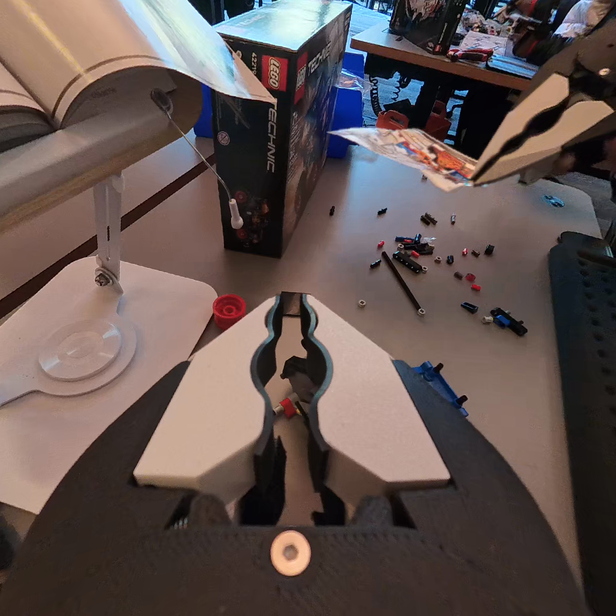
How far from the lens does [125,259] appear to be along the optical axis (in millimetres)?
350

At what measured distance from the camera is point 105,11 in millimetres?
140

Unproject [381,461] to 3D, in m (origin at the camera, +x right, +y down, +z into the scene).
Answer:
(0.015, 0.032, 0.065)

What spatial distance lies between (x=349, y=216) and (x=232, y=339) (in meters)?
0.39

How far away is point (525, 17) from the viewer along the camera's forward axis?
4.483ft

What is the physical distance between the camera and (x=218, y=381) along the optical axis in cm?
8.5

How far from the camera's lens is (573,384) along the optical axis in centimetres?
30.2

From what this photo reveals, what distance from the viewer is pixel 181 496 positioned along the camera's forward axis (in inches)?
2.25

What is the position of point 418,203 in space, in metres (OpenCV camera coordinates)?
(0.165, -0.155, 0.508)

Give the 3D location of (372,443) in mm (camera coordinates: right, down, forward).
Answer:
(14, 30, 69)

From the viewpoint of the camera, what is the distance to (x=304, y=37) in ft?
0.88

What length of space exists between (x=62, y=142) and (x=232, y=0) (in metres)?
3.17

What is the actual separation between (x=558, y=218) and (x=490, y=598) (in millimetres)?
629

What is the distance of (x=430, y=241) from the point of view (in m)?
0.44

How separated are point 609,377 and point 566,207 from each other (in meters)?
0.37

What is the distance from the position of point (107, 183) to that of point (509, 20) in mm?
2318

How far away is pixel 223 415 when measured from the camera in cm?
7.4

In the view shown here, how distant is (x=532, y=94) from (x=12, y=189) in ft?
1.28
